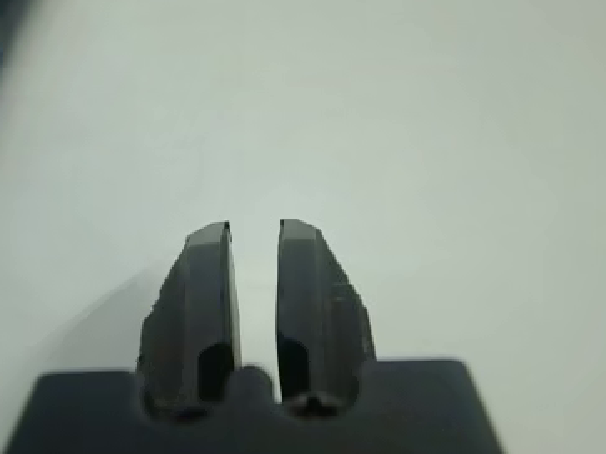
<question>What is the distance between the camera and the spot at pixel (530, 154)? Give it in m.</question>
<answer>approx. 0.254m</answer>
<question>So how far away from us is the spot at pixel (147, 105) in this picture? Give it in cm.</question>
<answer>approx. 15.1cm</answer>
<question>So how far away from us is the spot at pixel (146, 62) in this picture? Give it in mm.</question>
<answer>approx. 155mm</answer>
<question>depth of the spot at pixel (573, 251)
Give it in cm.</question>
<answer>approx. 24.6cm</answer>
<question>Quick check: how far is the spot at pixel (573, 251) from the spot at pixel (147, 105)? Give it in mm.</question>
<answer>approx. 205mm</answer>
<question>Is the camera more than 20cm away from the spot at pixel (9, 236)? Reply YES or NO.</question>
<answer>NO</answer>
